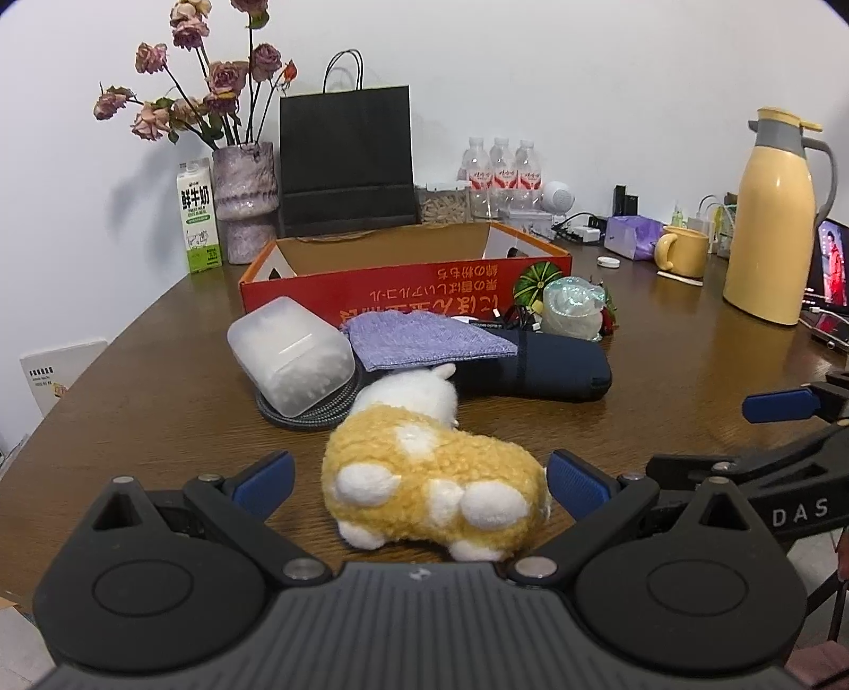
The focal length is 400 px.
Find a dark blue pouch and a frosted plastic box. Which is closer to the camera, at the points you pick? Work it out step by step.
Dark blue pouch: pixel (542, 366), depth ≈ 28.0 cm
Frosted plastic box: pixel (288, 354), depth ≈ 24.9 cm
Comparison: 24.9 < 28.0
Answer: frosted plastic box
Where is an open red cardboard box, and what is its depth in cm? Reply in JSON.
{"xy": [402, 275], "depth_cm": 35.7}
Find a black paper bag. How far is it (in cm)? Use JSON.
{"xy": [345, 160], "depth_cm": 68.8}
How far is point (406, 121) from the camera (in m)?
0.668
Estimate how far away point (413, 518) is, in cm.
15.2
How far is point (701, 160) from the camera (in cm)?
90.6
